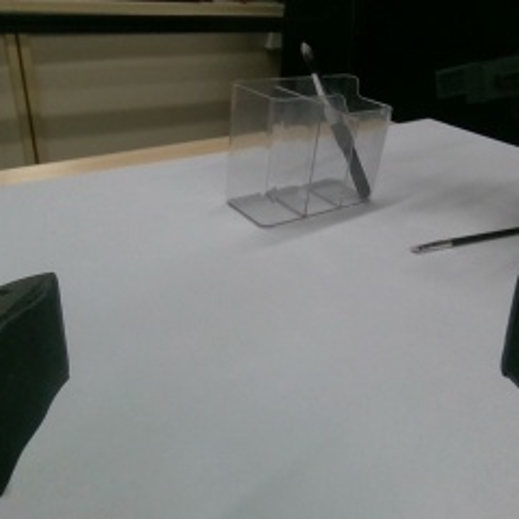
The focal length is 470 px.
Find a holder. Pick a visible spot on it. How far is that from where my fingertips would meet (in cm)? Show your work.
Where the fingertips would meet: at (278, 290), depth ~ 11.4 cm
Holder: at (305, 145), depth ~ 35.1 cm
Forward = object depth - fingertip depth = 35.1 - 11.4 = 23.7 cm
Right of the fingertips ~ 4.1 cm
Down from the fingertips ~ -9.3 cm
Straight-line distance = sqrt(forward**2 + right**2 + down**2) = sqrt(23.7**2 + 4.1**2 + (-9.3)**2) = 25.8 cm
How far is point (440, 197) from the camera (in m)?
0.447
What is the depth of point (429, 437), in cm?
21.0
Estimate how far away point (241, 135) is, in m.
0.364
